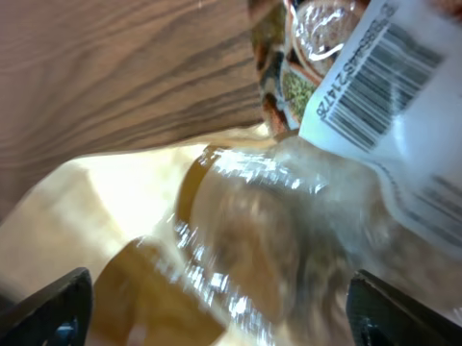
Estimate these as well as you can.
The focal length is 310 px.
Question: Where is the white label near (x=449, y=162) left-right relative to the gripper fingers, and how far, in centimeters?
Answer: Right 7.1 cm.

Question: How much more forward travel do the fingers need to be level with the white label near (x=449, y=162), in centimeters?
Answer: 1.7 cm.

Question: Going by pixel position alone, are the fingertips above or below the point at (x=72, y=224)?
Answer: Below.

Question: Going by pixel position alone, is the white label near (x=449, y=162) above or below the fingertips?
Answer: Above.

